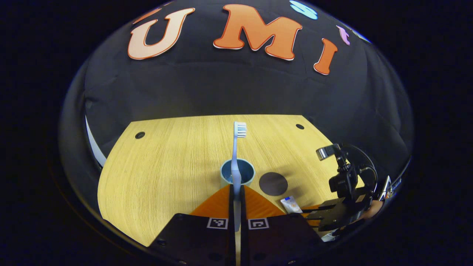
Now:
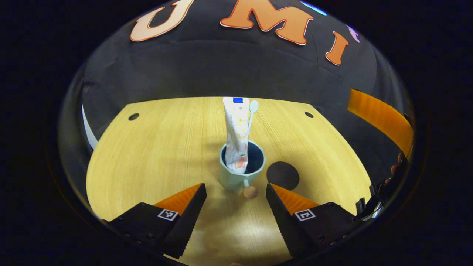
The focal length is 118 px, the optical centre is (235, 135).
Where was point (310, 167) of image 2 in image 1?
[298, 176]
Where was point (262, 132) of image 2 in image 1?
[255, 147]
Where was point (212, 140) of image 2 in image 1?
[213, 156]
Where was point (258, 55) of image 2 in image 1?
[249, 76]
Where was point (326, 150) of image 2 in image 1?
[315, 159]
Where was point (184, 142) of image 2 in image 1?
[189, 159]
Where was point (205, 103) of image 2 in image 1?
[204, 122]
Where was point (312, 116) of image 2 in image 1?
[302, 127]
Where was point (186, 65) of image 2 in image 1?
[185, 88]
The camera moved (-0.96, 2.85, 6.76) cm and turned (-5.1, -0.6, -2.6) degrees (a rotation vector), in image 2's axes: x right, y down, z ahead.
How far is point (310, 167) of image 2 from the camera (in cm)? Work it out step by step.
Match in image 1: (298, 176)
Lens distortion: too large to triangulate
Depth ≈ 30.2 cm
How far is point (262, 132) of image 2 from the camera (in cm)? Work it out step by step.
Match in image 1: (255, 147)
Lens distortion: small
Corrected for the turn = (255, 147) rotated by (5.1, 0.6, 2.6) degrees = (256, 137)
Disparity in x = 256 - 262 = -6 px, too small to triangulate
Depth ≈ 39.5 cm
